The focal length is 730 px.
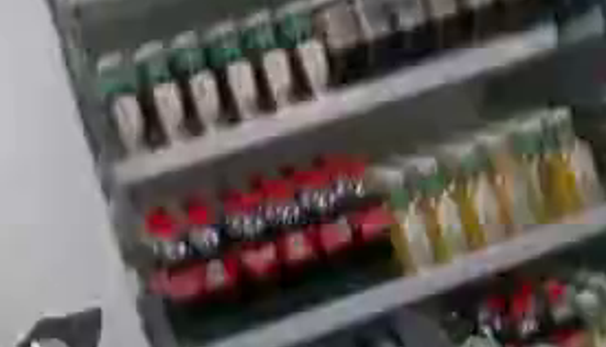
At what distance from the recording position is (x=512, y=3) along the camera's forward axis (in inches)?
58.63

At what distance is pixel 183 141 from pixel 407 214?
43.8cm

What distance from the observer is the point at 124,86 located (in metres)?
1.287

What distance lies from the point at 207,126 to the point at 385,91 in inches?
13.24

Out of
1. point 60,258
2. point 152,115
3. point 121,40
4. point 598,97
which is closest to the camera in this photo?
point 152,115

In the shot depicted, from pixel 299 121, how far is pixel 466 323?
540 millimetres

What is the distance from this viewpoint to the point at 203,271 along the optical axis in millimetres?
1288

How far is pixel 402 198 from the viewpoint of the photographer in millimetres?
1394

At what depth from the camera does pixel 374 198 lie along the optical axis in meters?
1.384

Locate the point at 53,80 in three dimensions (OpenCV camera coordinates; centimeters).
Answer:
(-63.0, -23.6, 176.1)

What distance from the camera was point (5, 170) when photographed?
5.679 ft

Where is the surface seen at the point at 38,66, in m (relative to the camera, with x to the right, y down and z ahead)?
(-0.669, -0.269, 1.754)

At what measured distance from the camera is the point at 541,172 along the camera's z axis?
1.475 m

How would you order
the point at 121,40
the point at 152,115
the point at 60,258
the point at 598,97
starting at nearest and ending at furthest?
the point at 152,115
the point at 598,97
the point at 121,40
the point at 60,258

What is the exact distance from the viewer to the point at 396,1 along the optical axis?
1417 mm

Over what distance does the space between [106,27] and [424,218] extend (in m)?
0.778

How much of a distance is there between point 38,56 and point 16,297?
1.991 feet

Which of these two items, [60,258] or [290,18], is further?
[60,258]

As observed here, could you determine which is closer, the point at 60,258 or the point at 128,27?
the point at 128,27

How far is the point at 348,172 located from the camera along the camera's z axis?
4.575 feet

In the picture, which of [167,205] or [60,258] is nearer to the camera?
[167,205]

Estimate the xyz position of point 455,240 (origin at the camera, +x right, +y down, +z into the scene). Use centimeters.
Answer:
(27.9, 12.4, 141.0)

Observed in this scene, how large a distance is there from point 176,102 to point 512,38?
2.212 feet
